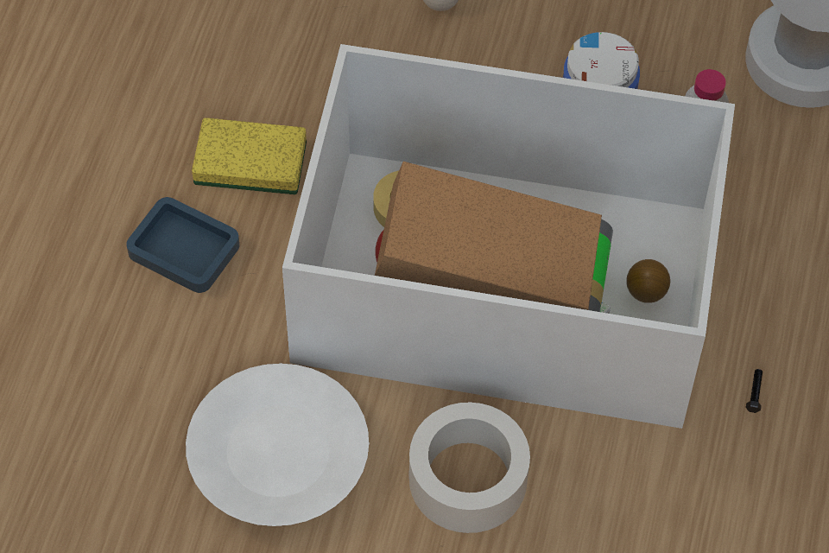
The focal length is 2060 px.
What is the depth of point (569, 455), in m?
1.938
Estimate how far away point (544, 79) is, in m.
1.962
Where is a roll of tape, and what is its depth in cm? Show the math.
Location: (476, 431)
Edge pixels: (469, 403), (469, 532)
Size in the image = 532 - 403 = 129 px
Actual size: about 11.9 cm
Depth = focal length * actual size / size in the image = 2060 * 11.9 / 129 = 190.0 cm
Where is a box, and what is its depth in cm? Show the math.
Location: (487, 239)
Edge pixels: (386, 218), (596, 253)
Size in the image = sqrt((596 - 386)^2 + (253 - 218)^2) = 213 px
Actual size: about 19.8 cm
Depth = focal length * actual size / size in the image = 2060 * 19.8 / 213 = 191.5 cm
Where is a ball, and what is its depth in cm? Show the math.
Location: (648, 281)
Edge pixels: (626, 281), (669, 281)
Size in the image = 669 - 626 = 43 px
Actual size: about 4.2 cm
Depth = focal length * actual size / size in the image = 2060 * 4.2 / 43 = 201.2 cm
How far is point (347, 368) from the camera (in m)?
1.976
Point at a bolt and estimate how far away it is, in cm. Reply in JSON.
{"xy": [755, 392], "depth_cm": 196.5}
